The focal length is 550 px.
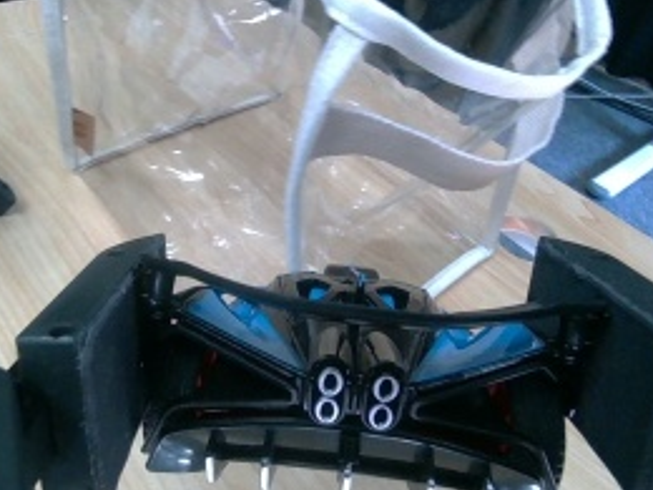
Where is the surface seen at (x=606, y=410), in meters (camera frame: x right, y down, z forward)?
(0.042, 0.025, 0.085)

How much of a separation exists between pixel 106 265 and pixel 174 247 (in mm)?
273

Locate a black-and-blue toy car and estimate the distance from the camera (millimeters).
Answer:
(345,383), 81 millimeters

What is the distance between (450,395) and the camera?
8.6cm

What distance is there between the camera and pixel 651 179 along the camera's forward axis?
1537 millimetres

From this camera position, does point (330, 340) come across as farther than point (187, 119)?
No

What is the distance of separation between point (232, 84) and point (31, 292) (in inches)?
9.49

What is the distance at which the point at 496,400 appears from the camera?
9.0cm

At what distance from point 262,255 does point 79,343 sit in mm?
293

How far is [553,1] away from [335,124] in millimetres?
127

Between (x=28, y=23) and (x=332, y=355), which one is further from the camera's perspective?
(x=28, y=23)

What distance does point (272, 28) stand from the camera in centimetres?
46.0

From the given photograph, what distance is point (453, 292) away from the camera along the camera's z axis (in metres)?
0.359

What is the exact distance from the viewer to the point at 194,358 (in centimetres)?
9.0

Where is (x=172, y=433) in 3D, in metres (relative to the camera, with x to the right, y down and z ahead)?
(-0.024, 0.030, 0.084)

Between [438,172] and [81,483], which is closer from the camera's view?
[81,483]

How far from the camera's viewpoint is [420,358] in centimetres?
8.7

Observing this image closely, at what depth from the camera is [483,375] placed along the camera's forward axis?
8.7 centimetres
